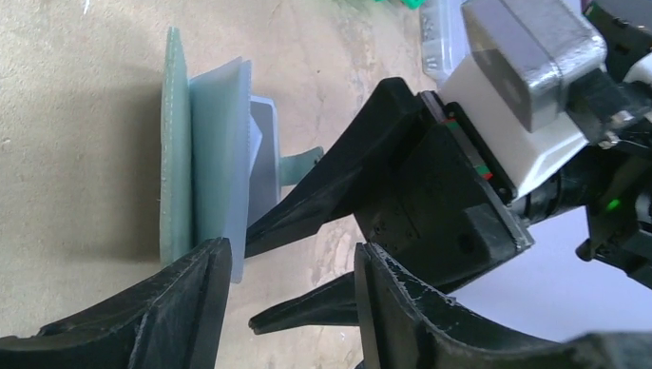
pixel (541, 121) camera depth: 14.1 cm
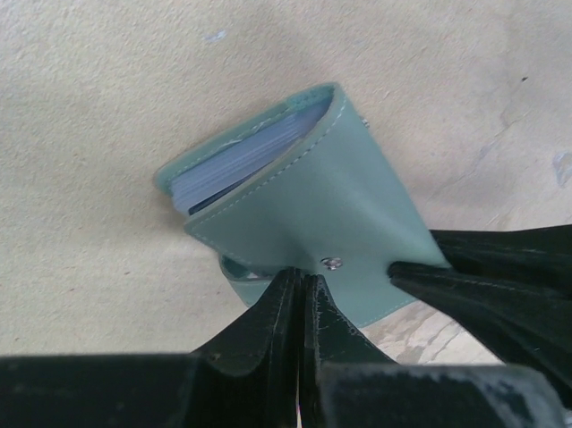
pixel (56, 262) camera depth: 14.8 cm
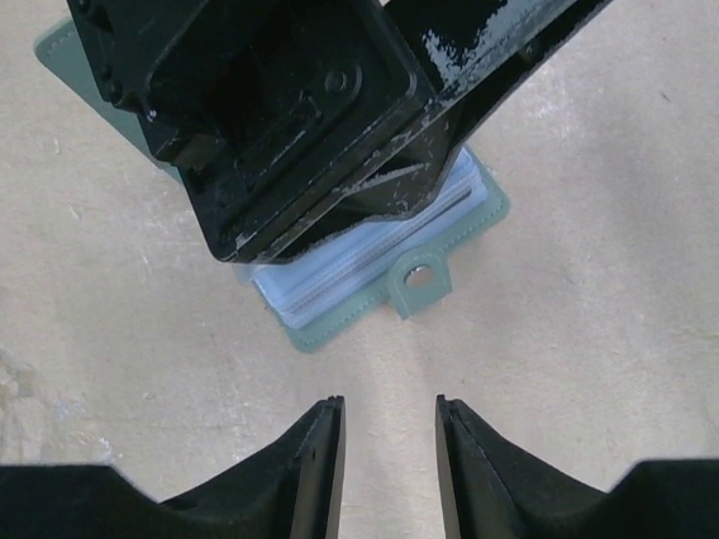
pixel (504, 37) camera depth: 7.9 cm
